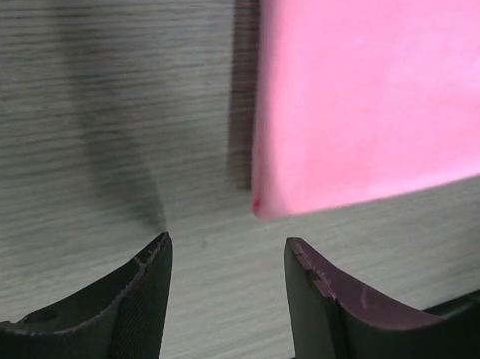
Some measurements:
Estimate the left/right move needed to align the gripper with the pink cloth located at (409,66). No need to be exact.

right: 0.06 m

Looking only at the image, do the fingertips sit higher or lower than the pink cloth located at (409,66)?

lower

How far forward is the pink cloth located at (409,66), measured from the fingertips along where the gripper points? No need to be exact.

0.04 m

